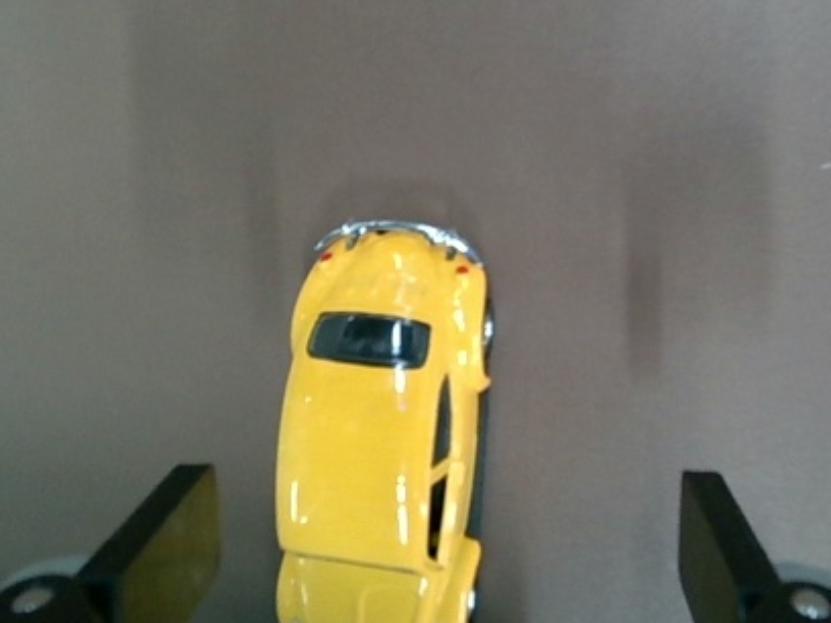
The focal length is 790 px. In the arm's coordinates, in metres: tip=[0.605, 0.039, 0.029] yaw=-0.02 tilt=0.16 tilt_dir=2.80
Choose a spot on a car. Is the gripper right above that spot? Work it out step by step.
Car: at (381, 475)
Going straight down, the gripper lands at: (464, 470)
Offset right in the image ~ -0.015 m
Offset up in the image ~ 0.004 m
Image right, in the arm's axes = (cos(yaw), sin(yaw)) = (cos(-0.02), sin(-0.02)) = (1.000, -0.020)
Image up, in the arm's axes = (-sin(yaw), cos(yaw)) = (0.020, 1.000)
Move = offset right * image right + offset up * image up = -0.015 * (1.000, -0.020) + 0.004 * (0.020, 1.000) = (-0.015, 0.004) m
New position = tip + move = (0.605, 0.039) + (-0.015, 0.004) = (0.590, 0.043) m
Length of the move = sqrt((-0.015)**2 + 0.004**2) = 0.016 m
Lined up (within 0.02 m)? 0.016 < 0.02, so yes
